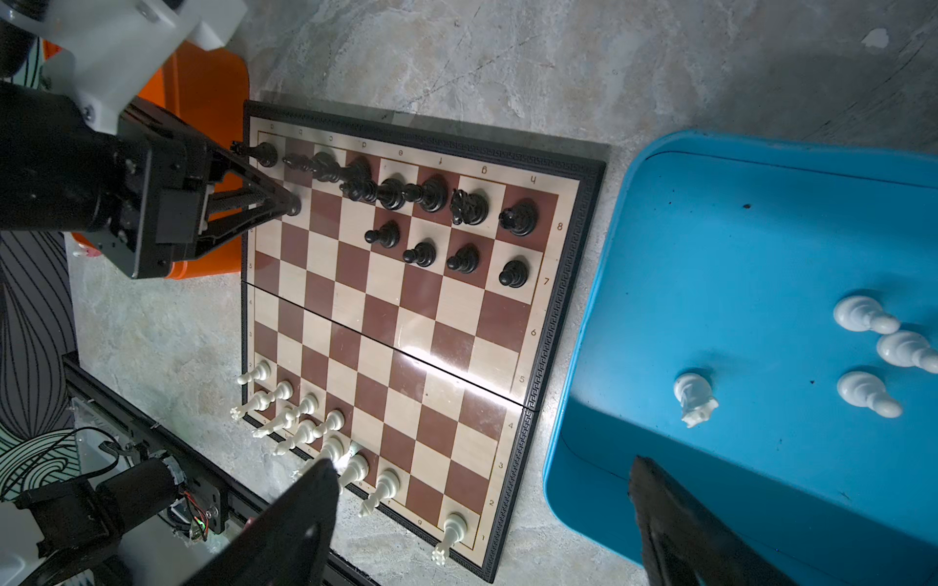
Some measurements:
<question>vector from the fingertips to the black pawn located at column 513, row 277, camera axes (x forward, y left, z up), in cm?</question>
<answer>(9.6, -1.9, 5.6)</answer>
